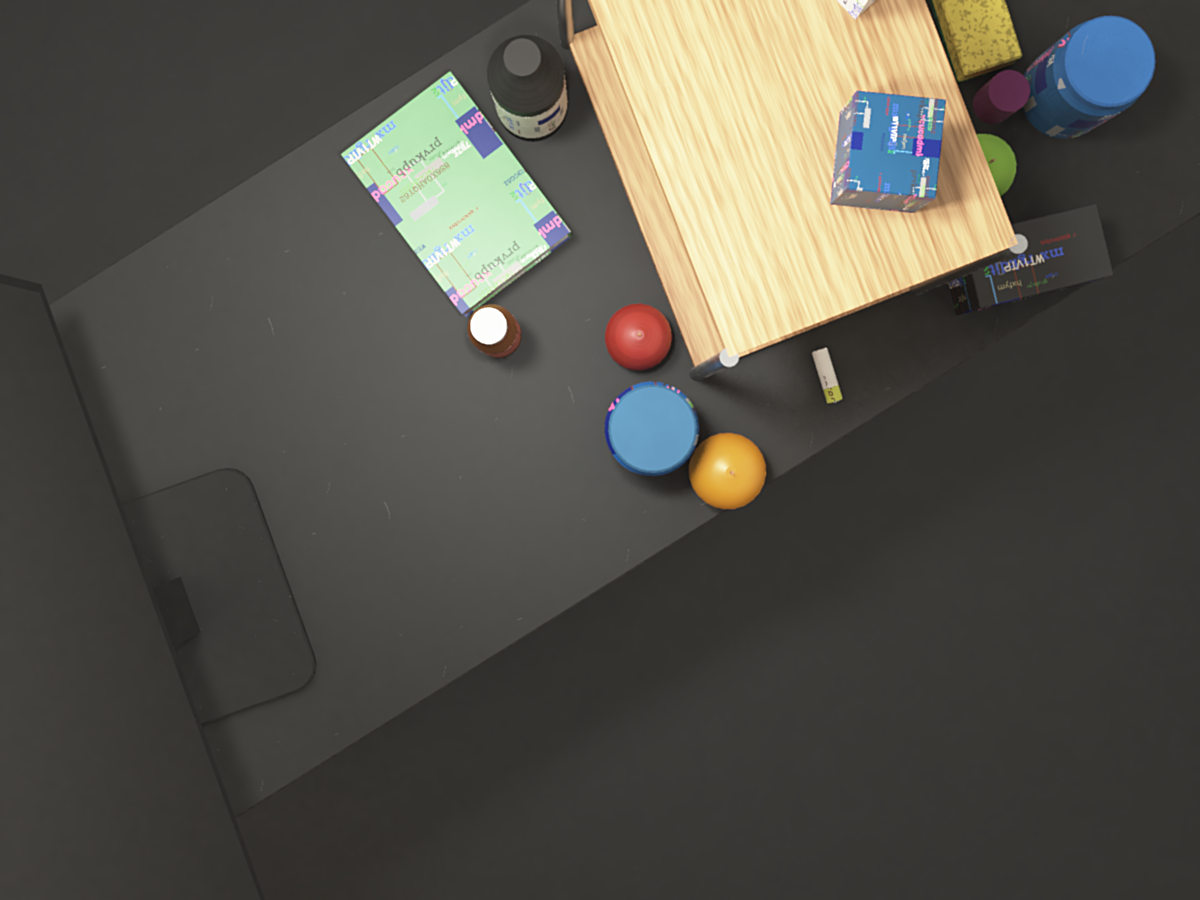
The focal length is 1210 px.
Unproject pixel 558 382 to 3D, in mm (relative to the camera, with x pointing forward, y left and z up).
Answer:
(1130, 39, 63)

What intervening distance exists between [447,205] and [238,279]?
212 mm

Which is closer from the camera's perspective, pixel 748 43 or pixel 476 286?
pixel 748 43

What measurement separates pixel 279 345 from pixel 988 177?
64.5 cm

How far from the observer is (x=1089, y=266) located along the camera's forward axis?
105.6 centimetres

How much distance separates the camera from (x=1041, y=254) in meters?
1.06

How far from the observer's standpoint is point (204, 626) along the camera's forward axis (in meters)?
1.12

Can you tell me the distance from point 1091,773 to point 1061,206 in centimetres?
103.9

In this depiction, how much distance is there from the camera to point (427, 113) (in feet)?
3.58

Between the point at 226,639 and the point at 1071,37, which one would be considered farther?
the point at 226,639

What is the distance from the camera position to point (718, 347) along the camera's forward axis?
3.658 ft

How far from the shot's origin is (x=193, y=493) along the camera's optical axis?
1.12 metres

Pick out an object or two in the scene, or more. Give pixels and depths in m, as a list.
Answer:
- book [457,194]: 1.093 m

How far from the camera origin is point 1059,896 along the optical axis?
71.66 inches

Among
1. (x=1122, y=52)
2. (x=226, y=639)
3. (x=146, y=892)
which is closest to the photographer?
(x=146, y=892)

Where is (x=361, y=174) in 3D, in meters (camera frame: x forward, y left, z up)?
(1.092, 0.216, 0.249)

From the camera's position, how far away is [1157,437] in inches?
71.08

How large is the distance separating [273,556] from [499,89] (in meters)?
0.47
